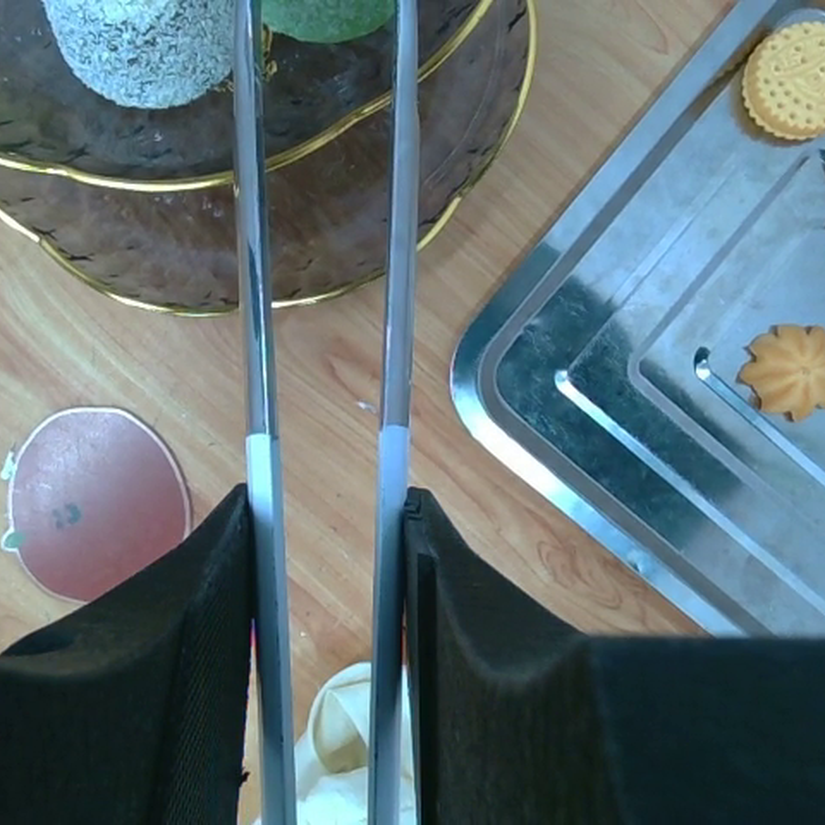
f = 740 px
**Suppose a half-photo thumbnail must include the part of the rectangular steel tray at (708, 244). Which half, right or left, should it show?
A: left
B: right**
B

**After a pan to centre the orange star-shaped biscuit that goes twice as far as needed, on which side of centre does the orange star-shaped biscuit end up, left or right?
A: left
B: right**
A

**For the rectangular steel tray at (708, 244) to come late in a sideways sweep across the picture, which side should the sweep start on, left or right?
A: left
B: right**
A

**To separate the orange star-shaped biscuit from the gripper, is it good advice to move the orange star-shaped biscuit toward the camera image's left?
A: no
B: yes**
A

